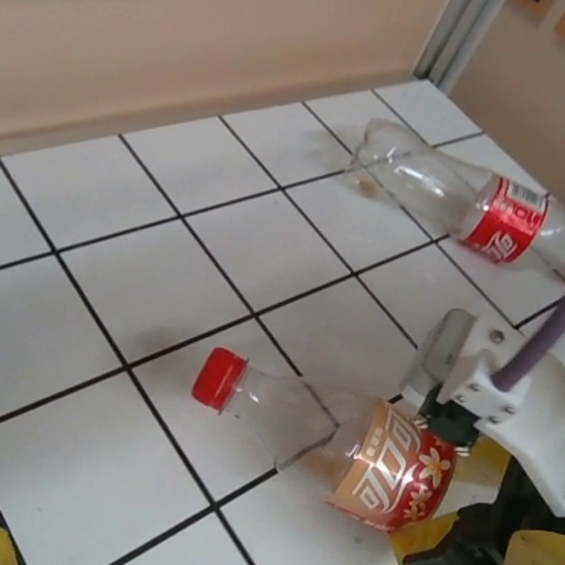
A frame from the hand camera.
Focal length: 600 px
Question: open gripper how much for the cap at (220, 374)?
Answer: 0.019 metres

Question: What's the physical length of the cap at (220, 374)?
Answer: 0.029 metres

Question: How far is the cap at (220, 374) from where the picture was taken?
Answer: 0.298 metres

